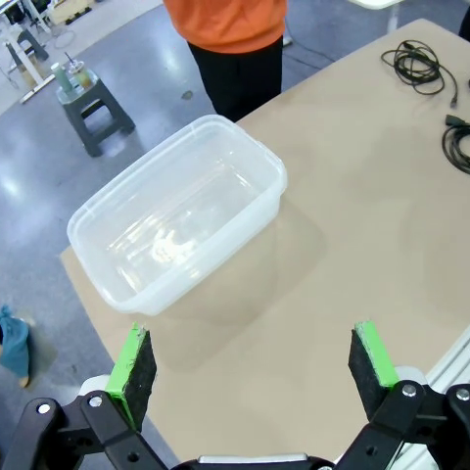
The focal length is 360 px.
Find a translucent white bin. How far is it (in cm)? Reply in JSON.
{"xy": [187, 205], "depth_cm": 64.3}
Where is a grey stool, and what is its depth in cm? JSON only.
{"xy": [80, 103], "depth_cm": 167.4}
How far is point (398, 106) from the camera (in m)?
0.703
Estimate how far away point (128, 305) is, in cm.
45.5
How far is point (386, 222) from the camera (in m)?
0.584
